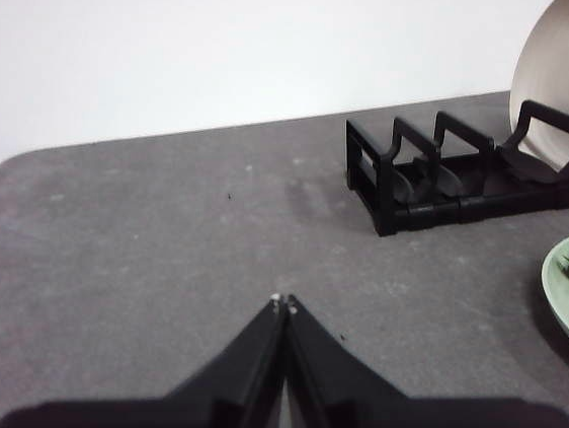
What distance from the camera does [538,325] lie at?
1.021ft

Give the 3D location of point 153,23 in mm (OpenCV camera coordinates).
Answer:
(-194, -282, 688)

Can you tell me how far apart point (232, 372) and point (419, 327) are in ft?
0.847

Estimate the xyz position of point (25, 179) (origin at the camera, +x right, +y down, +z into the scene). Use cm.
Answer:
(-35.1, -4.7, 62.8)

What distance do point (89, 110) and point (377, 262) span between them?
55.0 centimetres

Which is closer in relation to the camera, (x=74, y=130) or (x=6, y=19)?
(x=6, y=19)

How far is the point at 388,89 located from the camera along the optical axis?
799mm

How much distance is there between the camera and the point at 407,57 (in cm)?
77.6

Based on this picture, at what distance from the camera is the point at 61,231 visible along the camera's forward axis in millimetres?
484

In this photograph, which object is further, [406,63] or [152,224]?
[406,63]

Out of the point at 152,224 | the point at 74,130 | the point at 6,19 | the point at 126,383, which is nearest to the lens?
the point at 126,383

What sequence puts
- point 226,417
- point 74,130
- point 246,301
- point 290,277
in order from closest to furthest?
point 226,417, point 246,301, point 290,277, point 74,130

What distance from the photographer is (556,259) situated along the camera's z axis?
33.6 centimetres

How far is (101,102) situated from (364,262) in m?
0.532

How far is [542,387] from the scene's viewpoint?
26.7 cm

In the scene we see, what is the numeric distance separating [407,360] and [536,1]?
72.4 centimetres

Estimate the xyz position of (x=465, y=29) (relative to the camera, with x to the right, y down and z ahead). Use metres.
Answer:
(0.299, -0.304, 0.768)

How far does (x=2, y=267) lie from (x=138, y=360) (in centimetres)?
20.9

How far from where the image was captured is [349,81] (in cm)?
77.9

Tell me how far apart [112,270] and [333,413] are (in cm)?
37.9

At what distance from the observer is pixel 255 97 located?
0.762 m

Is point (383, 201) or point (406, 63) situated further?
point (406, 63)

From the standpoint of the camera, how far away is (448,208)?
0.429m
